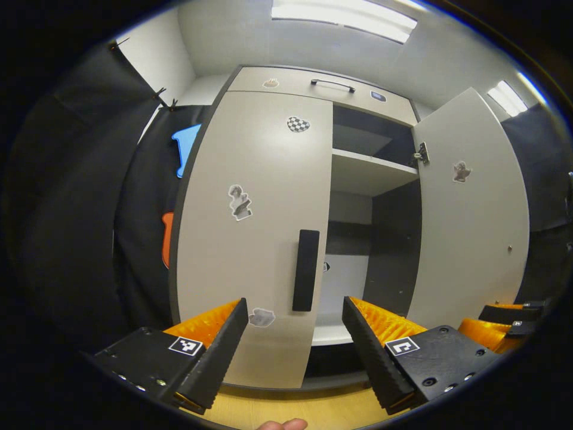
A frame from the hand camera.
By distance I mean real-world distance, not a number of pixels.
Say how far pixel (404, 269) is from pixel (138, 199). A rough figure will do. about 104 cm
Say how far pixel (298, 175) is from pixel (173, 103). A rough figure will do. about 106 cm
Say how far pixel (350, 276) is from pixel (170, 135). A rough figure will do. about 106 cm
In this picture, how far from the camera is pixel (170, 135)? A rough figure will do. about 73 cm
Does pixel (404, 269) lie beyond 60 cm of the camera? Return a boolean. false
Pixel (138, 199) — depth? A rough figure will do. about 66 cm
